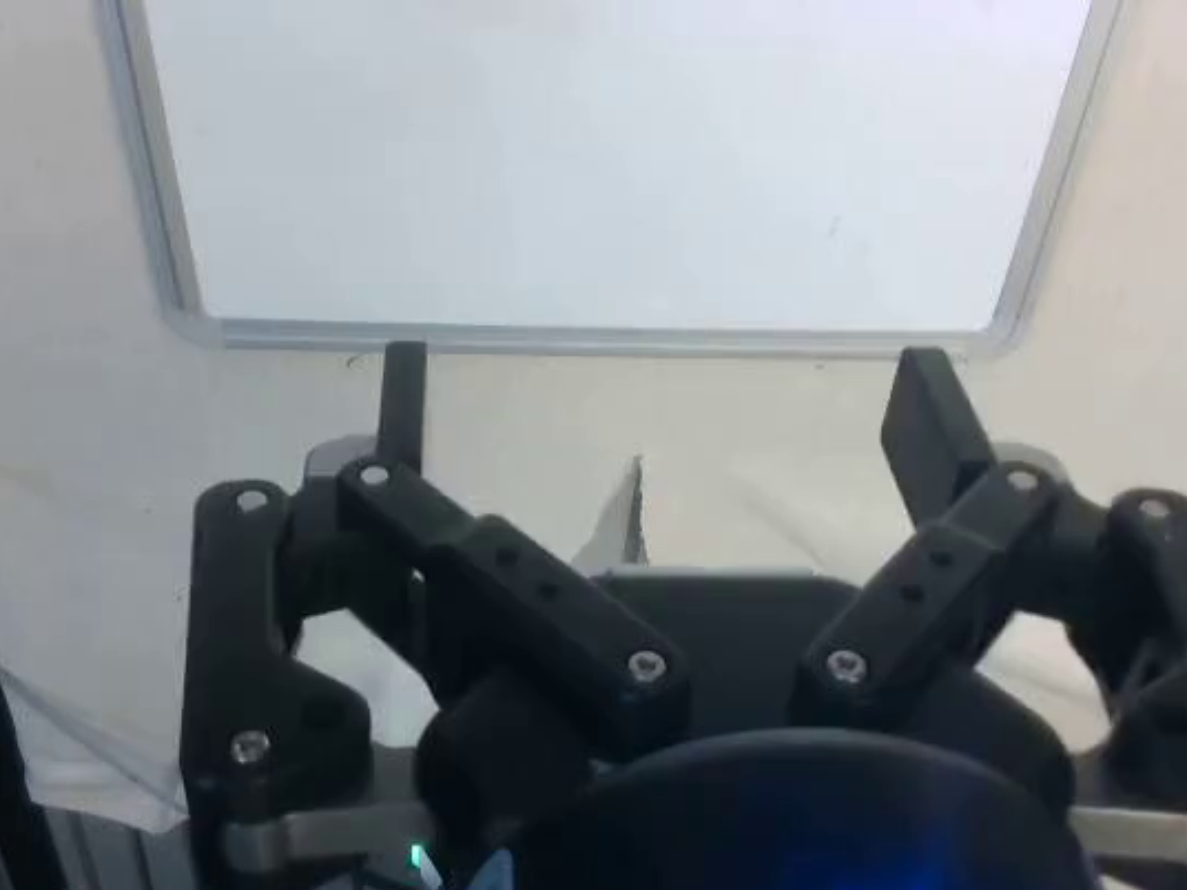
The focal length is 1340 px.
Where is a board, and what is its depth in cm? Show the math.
Location: (625, 158)
Edge pixels: (138, 178), (1064, 178)
Size in pixels = 1064 - 138 = 926 px
Real size ≈ 39.0 cm
Depth = focal length * real size / size in pixels = 1340 * 39.0 / 926 = 56.4 cm
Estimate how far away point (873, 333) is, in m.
0.624
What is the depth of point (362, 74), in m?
0.541
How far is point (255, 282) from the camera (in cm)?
61.4
